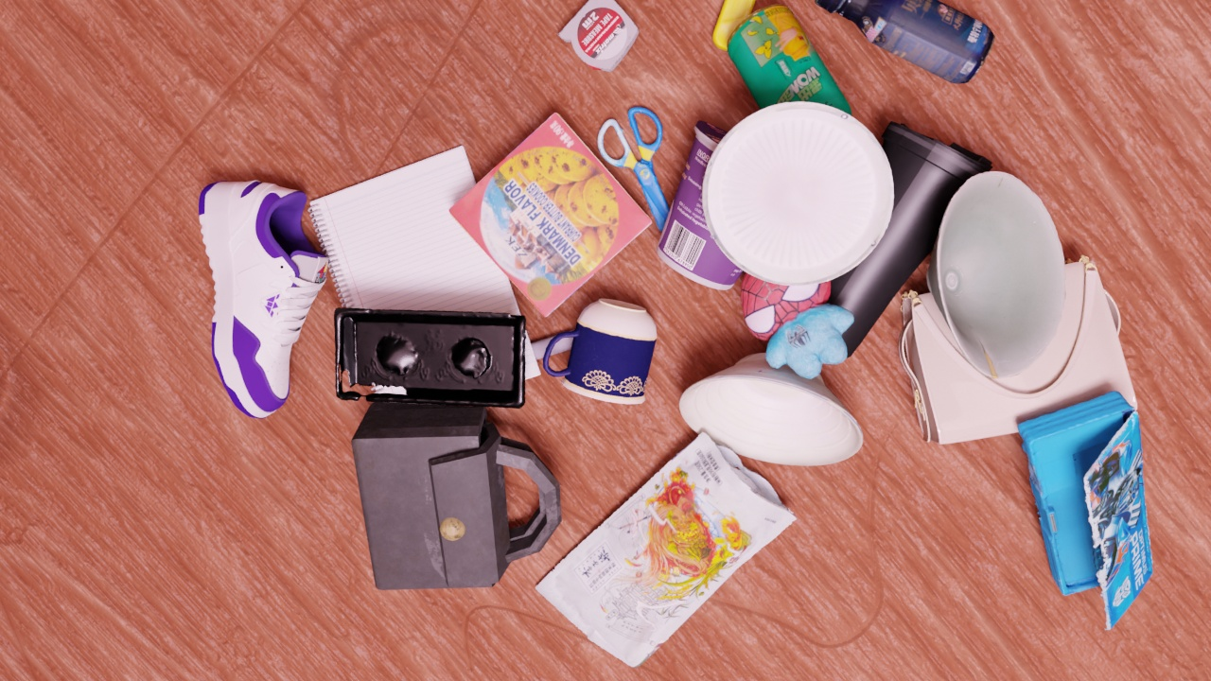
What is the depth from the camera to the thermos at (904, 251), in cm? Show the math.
Edges: (989, 160), (848, 355)
True size across the view ≈ 22.5 cm
Size in pixels = √((989 − 848)² + (355 − 160)²) = 241 px
Focal length ≈ 870 px
Depth = focal length × true size ÷ size in pixels = 870 × 22.5 ÷ 241 = 81.2 cm
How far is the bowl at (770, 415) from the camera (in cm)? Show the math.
Edges: (693, 384), (855, 453)
True size across the view ≈ 17.3 cm
Size in pixels = √((855 − 693)² + (453 − 384)²) = 176 px
Depth = focal length × true size ÷ size in pixels = 870 × 17.3 ÷ 176 = 85.5 cm
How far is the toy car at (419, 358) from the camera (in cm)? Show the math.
Edges: (335, 354), (525, 360)
True size across the view ≈ 18.9 cm
Size in pixels = √((525 − 335)² + (360 − 354)²) = 190 px
Depth = focal length × true size ÷ size in pixels = 870 × 18.9 ÷ 190 = 86.5 cm
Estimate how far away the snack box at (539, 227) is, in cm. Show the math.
Edges: (502, 159), (601, 269)
True size across the view ≈ 14.6 cm
Size in pixels = √((601 − 502)² + (269 − 159)²) = 148 px
Depth = focal length × true size ÷ size in pixels = 870 × 14.6 ÷ 148 = 85.8 cm
